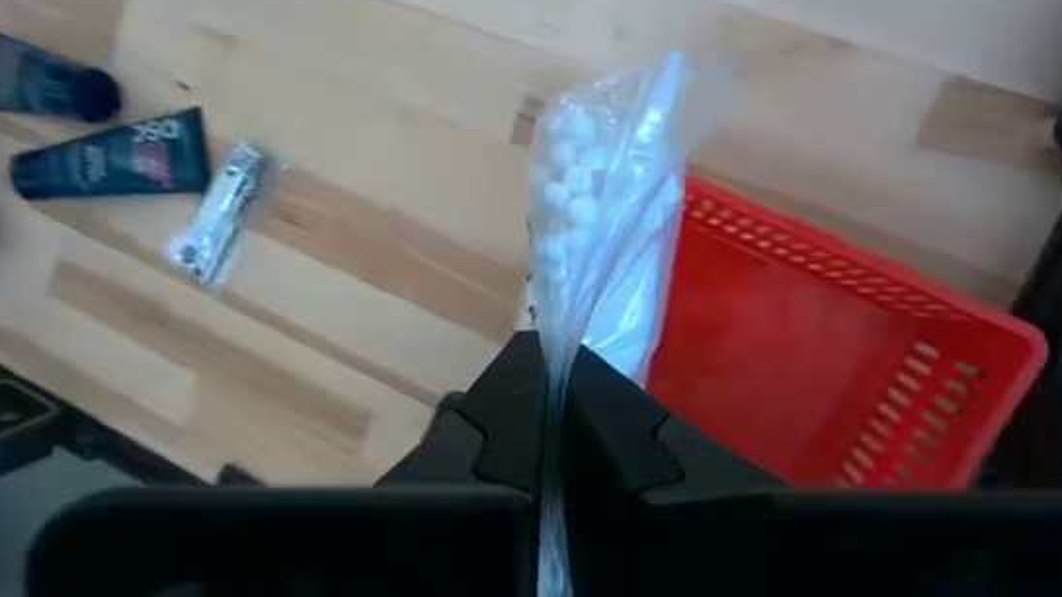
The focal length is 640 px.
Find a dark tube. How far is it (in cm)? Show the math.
Position in the image: (141, 159)
Edge pixels: (13, 177), (206, 148)
Span in pixels = √((206 - 13)² + (177 - 148)²) = 195 px
Real span ≈ 10.4 cm
Depth = focal length · real span / span in pixels = 640 · 10.4 / 195 = 34.1 cm
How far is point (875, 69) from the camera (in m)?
0.253
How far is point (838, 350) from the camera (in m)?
0.261
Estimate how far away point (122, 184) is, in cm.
33.0
